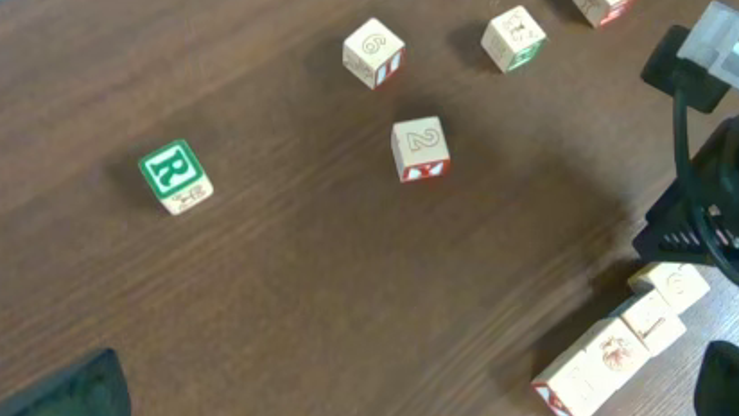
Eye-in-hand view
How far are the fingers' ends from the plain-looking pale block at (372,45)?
0.33 m

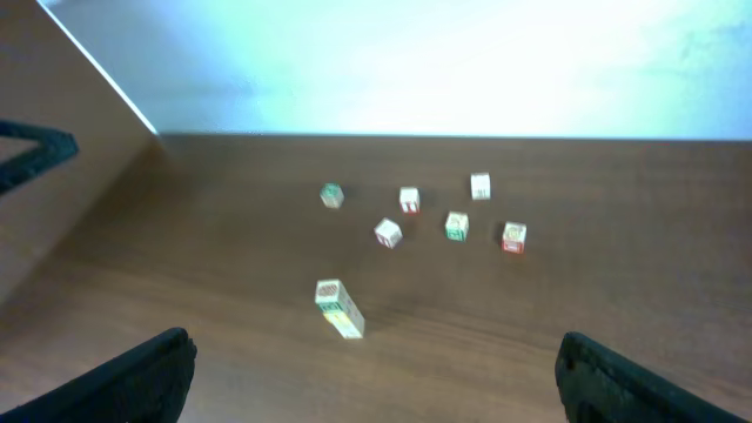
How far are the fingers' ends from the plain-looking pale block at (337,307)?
0.39 m

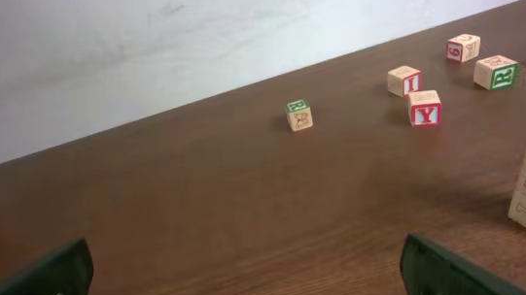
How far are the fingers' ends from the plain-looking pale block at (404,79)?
0.40 m

